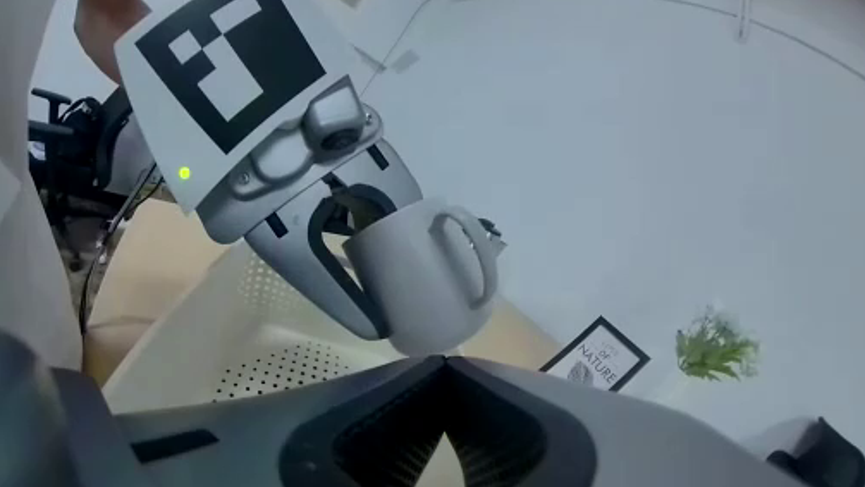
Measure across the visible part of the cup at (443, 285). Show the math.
Real size ≈ 8.8 cm
Opposite edges: (403, 208), (471, 338)
Size in the image = √((471 − 403)² + (338 − 208)²) = 147 px
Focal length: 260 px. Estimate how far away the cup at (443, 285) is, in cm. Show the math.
Depth = focal length × real size / size in the image = 260 × 8.8 / 147 = 15.6 cm
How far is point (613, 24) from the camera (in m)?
0.822
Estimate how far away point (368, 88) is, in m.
1.752
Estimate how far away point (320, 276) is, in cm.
12.9
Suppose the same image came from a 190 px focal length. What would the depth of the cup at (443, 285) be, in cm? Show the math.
Depth = focal length × real size / size in the image = 190 × 8.8 / 147 = 11.4 cm
